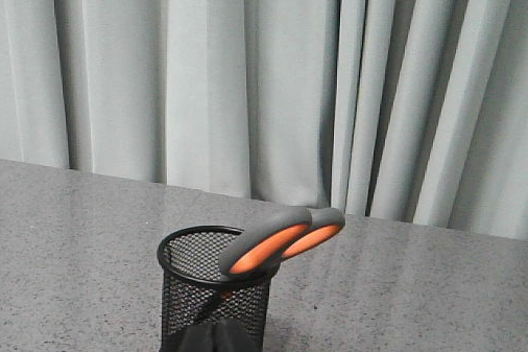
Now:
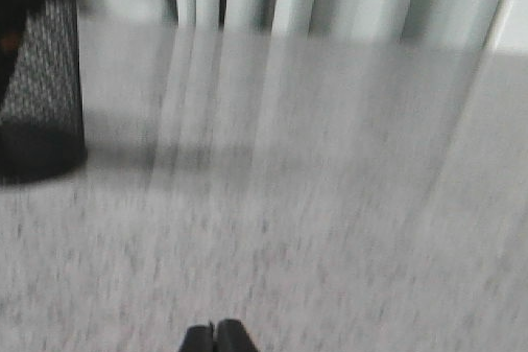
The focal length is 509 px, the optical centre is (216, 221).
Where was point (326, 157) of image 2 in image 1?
out of view
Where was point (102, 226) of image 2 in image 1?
out of view
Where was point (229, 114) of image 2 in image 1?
[368, 331]
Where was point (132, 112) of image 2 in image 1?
[290, 323]
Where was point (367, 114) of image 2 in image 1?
[494, 342]
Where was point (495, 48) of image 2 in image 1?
out of view
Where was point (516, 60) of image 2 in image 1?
out of view
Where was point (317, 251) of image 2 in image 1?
out of view
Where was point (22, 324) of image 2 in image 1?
out of view
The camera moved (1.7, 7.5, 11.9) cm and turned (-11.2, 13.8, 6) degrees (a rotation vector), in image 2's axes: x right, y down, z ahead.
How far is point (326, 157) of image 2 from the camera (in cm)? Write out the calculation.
Same point in image 1: out of view, so can't triangulate
Depth by eye ≈ 33.0 cm
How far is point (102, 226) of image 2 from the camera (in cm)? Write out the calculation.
Same point in image 1: out of view, so can't triangulate
Depth by eye ≈ 24.1 cm
